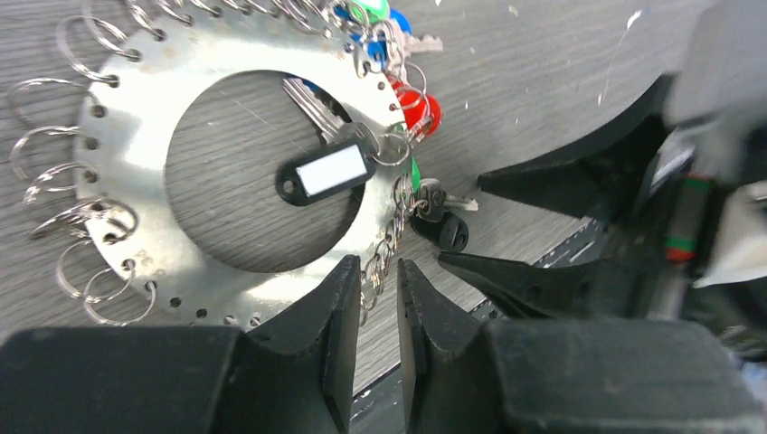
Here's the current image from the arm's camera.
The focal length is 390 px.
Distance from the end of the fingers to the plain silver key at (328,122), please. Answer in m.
0.072 metres.
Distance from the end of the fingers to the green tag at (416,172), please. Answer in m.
0.072 metres.
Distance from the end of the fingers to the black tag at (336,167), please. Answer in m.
0.055 metres.
